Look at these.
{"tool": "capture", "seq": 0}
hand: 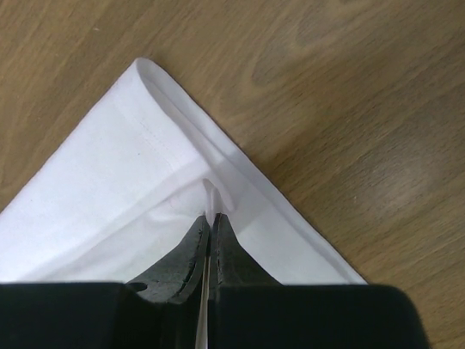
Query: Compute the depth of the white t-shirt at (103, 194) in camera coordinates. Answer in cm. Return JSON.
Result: {"result_cm": 18.8}
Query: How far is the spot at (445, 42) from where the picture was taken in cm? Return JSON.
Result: {"result_cm": 14.0}
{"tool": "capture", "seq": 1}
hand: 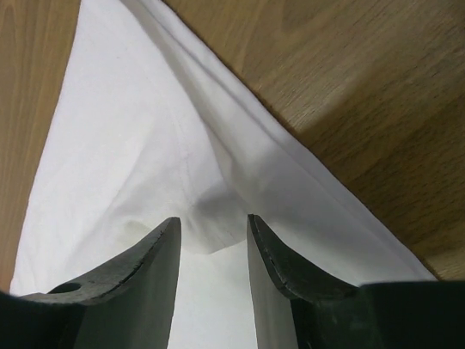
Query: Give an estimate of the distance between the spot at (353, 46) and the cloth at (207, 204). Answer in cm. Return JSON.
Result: {"result_cm": 10.0}
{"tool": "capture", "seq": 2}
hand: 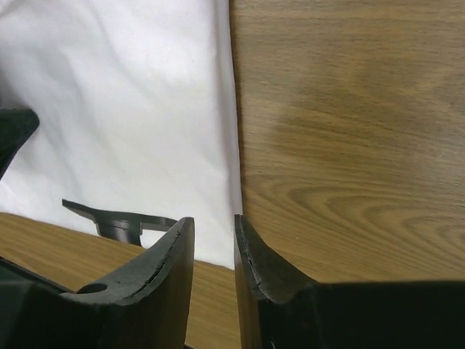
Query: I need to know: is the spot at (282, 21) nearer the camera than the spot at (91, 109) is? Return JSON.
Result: {"result": true}
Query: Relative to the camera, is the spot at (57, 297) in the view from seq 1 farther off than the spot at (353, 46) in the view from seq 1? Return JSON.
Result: {"result": false}
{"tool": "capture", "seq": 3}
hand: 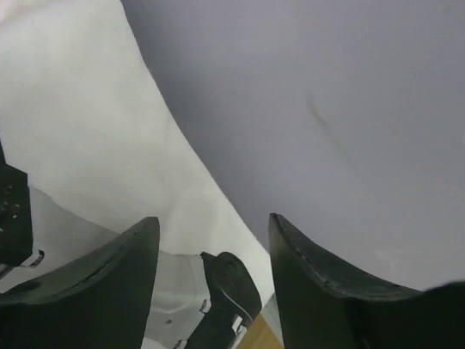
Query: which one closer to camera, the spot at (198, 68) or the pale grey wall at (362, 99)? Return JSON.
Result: {"result": "pale grey wall at (362, 99)"}
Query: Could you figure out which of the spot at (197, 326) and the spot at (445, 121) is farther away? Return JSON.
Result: {"result": "spot at (197, 326)"}
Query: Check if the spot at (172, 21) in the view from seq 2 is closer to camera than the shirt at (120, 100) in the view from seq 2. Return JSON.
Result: {"result": true}
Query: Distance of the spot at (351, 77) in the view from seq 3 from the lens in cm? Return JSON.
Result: {"result_cm": 14.1}
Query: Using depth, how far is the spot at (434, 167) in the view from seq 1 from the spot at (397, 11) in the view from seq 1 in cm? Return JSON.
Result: {"result_cm": 4.8}
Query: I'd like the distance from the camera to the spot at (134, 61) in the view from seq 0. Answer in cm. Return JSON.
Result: {"result_cm": 16.6}
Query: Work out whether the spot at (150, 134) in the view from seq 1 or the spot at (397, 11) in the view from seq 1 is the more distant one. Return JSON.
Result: {"result": "spot at (150, 134) in the view from seq 1"}
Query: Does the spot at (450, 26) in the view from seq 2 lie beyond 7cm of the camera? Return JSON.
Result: {"result": true}
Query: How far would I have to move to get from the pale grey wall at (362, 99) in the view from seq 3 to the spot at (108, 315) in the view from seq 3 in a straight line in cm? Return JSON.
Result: {"result_cm": 12.5}
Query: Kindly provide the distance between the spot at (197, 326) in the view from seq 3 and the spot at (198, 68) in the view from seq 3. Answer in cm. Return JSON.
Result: {"result_cm": 13.7}
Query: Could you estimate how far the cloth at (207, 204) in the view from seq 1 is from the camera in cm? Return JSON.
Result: {"result_cm": 17.4}
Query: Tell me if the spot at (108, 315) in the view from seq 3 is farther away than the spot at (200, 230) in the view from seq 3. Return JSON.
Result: {"result": false}
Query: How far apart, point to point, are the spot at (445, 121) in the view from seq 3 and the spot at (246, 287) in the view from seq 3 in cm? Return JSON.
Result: {"result_cm": 12.9}
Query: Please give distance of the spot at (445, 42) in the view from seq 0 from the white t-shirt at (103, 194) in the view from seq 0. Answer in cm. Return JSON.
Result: {"result_cm": 17.9}
